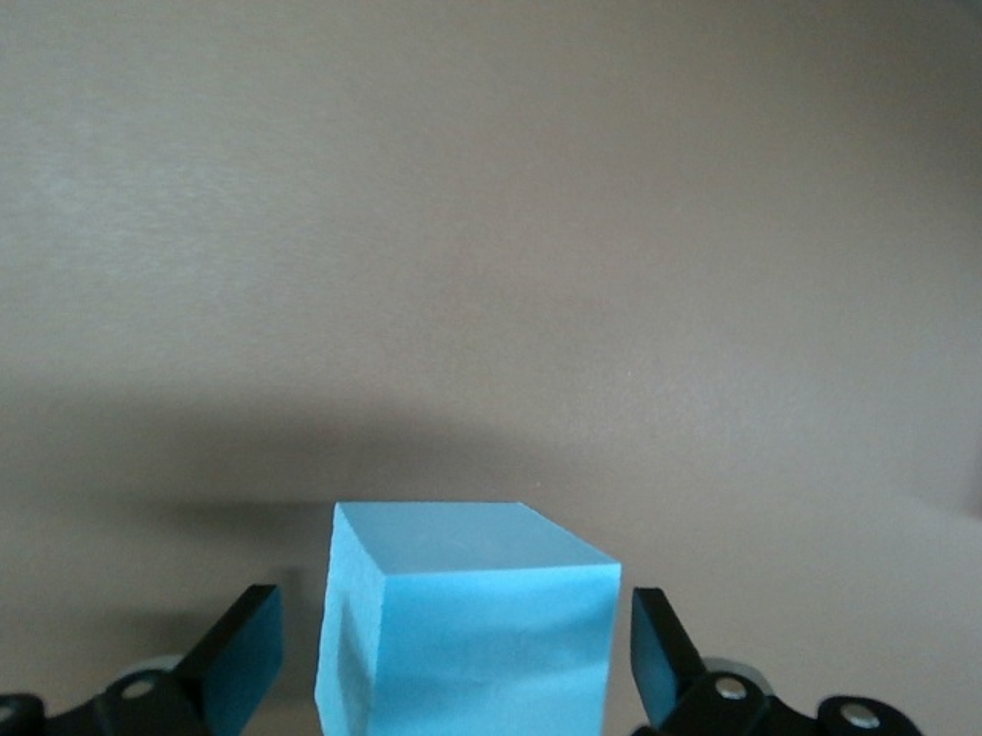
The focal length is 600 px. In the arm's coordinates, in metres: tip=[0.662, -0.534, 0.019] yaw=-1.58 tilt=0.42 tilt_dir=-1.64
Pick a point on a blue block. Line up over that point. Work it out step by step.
Blue block: at (468, 623)
Spot straight below the gripper: (458, 599)
Gap right in the image ≈ -0.010 m
Gap up in the image ≈ 0.013 m (measured parallel to the ground, though from here the point appears below the landing spot)
Image right, in the arm's axes = (cos(yaw), sin(yaw)) = (cos(-1.58), sin(-1.58)) = (-0.009, -1.000)
Image up, in the arm's axes = (-sin(yaw), cos(yaw)) = (1.000, -0.009)
Move = gap right × image right + gap up × image up = -0.010 × (-0.009, -1.000) + 0.013 × (1.000, -0.009) = (0.013, 0.010) m
Goal = tip + move = (0.662, -0.534) + (0.013, 0.010) = (0.675, -0.524) m
Length of the move = √(0.013² + 0.010²) = 0.016 m
Lined up already (within 0.02 m)? 0.016 < 0.02, so yes
